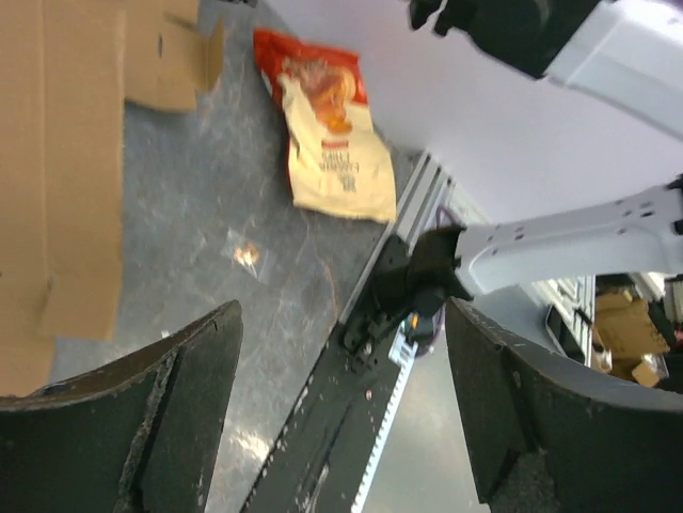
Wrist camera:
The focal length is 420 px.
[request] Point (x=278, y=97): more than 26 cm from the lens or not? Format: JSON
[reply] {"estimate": true}
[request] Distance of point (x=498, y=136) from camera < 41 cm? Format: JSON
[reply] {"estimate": false}
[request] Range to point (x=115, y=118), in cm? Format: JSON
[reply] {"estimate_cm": 25.6}
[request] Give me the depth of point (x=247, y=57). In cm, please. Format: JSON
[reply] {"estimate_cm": 54.7}
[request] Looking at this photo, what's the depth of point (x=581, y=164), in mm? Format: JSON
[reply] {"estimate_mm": 638}
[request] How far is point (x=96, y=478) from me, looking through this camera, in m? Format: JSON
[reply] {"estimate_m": 0.064}
